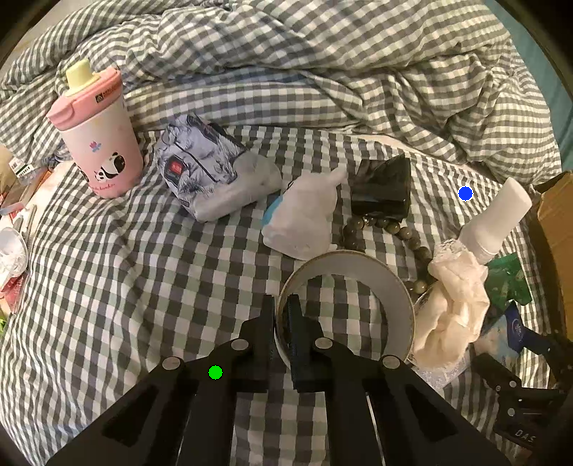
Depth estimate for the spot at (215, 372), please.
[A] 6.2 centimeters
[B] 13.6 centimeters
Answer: [A]
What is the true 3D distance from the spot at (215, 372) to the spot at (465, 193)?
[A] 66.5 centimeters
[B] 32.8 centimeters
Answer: [B]
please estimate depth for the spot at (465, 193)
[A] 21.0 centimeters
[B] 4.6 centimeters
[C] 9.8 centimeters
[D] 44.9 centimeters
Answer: [A]
